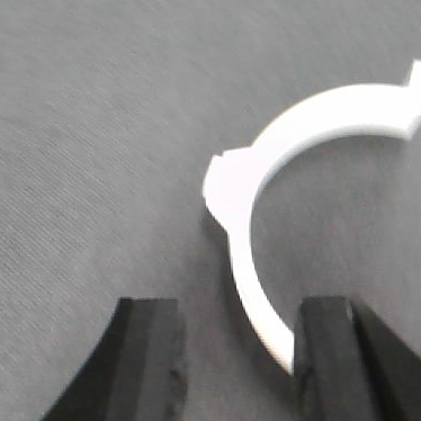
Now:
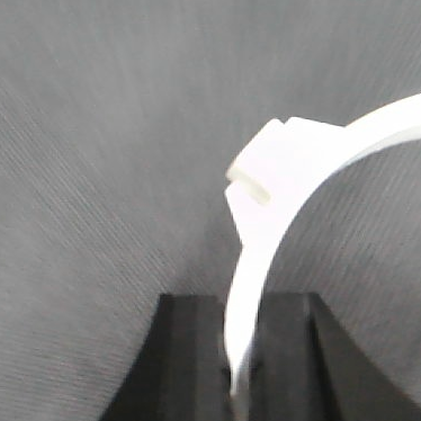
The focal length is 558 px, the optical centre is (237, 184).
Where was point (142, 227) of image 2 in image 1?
[149, 206]
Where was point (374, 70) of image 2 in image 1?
[312, 51]
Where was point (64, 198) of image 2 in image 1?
[83, 196]
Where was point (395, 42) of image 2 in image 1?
[325, 27]
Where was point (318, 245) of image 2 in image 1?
[295, 193]
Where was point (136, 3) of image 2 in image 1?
[114, 40]
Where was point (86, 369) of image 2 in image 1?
hidden
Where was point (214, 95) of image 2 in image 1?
[188, 95]
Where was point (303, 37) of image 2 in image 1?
[250, 38]
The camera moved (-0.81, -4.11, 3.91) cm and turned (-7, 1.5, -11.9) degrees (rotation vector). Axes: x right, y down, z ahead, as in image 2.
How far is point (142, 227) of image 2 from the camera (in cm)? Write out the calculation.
Match in image 1: (149, 206)
Lens distortion: small
Corrected for the turn = (149, 206) rotated by (7, -1.5, 11.9) degrees = (138, 118)
Disparity in y = 118 - 227 = -109 px
Pixels from centre = 118 - 184 = -66 px
Depth = (focal length × move down - pixels from centre × move ahead) / disparity = (558 × (-4.11) - (-66) × 3.91) / (-109) = (-2293.38 - (-258.06)) / (-109) = -2035.32 / (-109) = 18.7 cm
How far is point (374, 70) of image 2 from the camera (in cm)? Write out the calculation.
Match in image 1: (312, 51)
Lens distortion: small
Corrected for the turn = (312, 51) rotated by (7, -1.5, 11.9) degrees = (333, -5)
Disparity in y = -5 - 70 = -75 px
Pixels from centre = -5 - 184 = -189 px
Depth = (focal length × move down - pixels from centre × move ahead) / disparity = (558 × (-4.11) - (-189) × 3.91) / (-75) = (-2293.38 - (-738.99)) / (-75) = -1554.39 / (-75) = 20.7 cm
